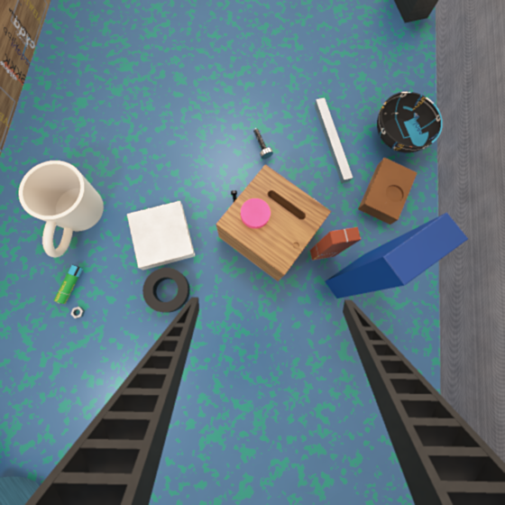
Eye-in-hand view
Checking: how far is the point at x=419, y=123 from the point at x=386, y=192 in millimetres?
approximately 137 mm
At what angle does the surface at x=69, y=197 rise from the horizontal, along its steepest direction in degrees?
approximately 1°
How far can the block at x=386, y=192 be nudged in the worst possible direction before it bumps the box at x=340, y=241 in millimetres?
approximately 70 mm
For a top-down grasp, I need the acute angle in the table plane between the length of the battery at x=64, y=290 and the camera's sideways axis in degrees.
approximately 70°
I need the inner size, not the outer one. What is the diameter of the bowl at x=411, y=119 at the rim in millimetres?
approximately 87 mm
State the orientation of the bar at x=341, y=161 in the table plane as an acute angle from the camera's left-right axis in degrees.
approximately 75°
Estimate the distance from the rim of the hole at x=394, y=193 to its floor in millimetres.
approximately 4 mm
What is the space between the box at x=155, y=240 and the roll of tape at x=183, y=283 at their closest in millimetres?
approximately 8 mm
